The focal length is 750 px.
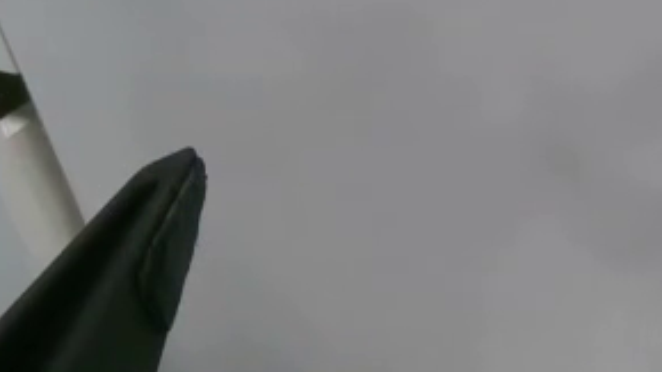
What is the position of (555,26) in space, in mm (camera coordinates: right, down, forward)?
(74, -52, 238)

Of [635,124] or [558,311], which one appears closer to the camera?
[635,124]

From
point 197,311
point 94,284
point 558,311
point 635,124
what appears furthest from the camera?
point 197,311

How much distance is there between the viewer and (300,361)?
17.21 inches

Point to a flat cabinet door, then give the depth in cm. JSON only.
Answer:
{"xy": [471, 55], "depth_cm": 26.0}

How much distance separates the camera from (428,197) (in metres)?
0.31

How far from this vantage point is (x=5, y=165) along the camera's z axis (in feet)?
1.43

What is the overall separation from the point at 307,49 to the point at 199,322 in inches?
8.86

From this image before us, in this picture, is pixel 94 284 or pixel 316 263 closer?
pixel 94 284

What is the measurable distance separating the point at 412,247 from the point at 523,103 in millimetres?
99

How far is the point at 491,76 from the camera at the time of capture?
26.1cm

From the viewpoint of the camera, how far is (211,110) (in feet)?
1.11

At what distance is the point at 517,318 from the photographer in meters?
0.33

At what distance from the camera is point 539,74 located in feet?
0.82

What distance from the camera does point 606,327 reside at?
311 mm

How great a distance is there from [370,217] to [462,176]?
5.5 cm

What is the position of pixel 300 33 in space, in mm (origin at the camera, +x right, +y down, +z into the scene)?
(-10, -58, 288)

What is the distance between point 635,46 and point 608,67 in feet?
0.04
